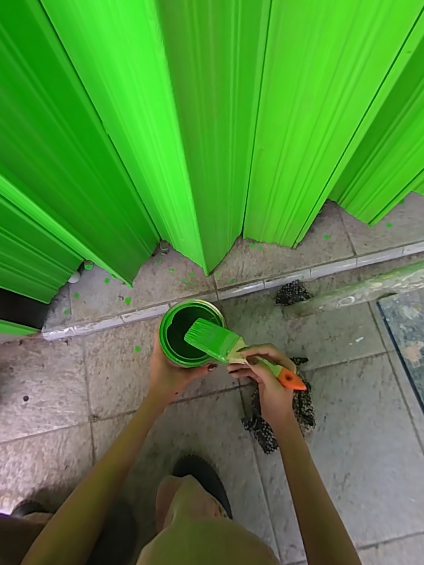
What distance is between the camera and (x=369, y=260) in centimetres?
60.7

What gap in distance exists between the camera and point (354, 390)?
0.564 metres

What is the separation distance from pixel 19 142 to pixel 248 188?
0.300 meters

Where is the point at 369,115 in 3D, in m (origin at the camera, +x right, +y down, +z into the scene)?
(0.152, -0.162, 0.287)

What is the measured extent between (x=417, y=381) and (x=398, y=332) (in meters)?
0.057

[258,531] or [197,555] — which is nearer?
[197,555]

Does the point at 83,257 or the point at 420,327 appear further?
the point at 83,257

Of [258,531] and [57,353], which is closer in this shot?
[258,531]

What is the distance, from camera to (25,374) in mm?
597

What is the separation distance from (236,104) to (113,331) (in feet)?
1.593

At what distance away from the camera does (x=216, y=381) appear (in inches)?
22.79

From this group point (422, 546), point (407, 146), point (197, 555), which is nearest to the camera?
point (197, 555)

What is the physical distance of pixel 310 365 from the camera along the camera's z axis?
581 millimetres

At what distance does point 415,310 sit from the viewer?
36.0 cm

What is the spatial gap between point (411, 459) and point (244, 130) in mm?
617

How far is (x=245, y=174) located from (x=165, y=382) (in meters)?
0.338

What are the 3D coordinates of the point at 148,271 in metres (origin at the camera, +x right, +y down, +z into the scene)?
(-0.132, -0.023, 0.618)

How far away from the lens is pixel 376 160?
45.6cm

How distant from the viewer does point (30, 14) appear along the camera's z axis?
204 millimetres

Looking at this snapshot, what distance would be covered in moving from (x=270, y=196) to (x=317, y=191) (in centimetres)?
7.2

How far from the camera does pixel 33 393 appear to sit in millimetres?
584

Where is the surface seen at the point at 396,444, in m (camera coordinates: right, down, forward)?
(0.334, 0.294, 0.538)

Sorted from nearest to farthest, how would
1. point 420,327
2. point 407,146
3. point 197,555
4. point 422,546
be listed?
point 197,555 → point 420,327 → point 407,146 → point 422,546
